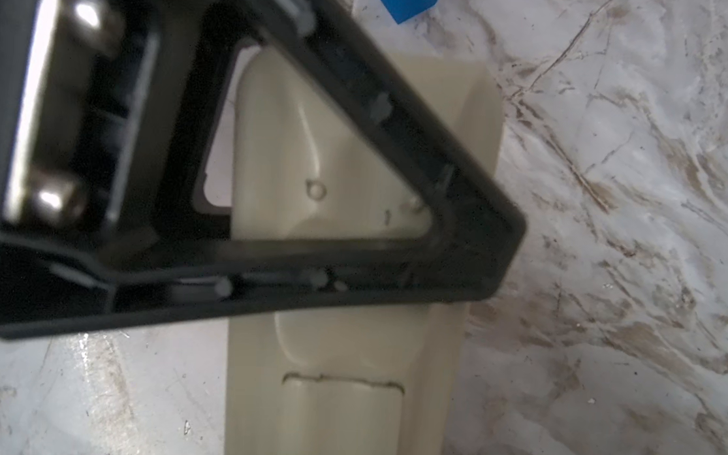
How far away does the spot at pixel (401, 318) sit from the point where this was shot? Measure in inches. Roughly 3.2 in.
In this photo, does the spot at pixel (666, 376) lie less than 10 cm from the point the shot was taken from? No
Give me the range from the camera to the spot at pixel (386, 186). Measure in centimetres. It's roughly 7.6 cm from the lens.
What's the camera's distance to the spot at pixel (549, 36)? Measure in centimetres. 29.6 cm.
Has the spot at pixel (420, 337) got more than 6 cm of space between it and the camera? Yes
